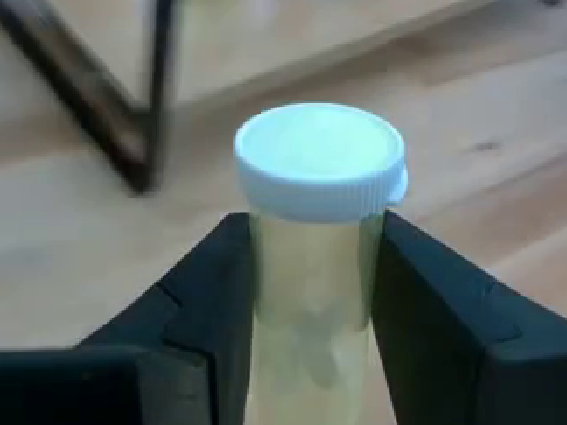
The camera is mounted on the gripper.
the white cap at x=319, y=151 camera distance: 84mm
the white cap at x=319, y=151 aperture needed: 24mm
